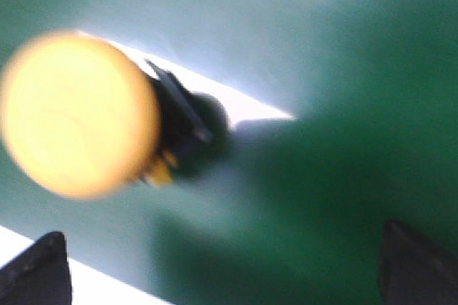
> what move, relative to the hand itself, reaches the yellow button @ <78, 116>
A. 1.5 in right; 1.5 in up; 0.2 in forward
B. 1.5 in left; 1.5 in up; 0.2 in forward
C. 1.5 in right; 1.5 in down; 0.2 in forward
D. 1.5 in left; 1.5 in down; 0.2 in forward
B. 1.5 in left; 1.5 in up; 0.2 in forward
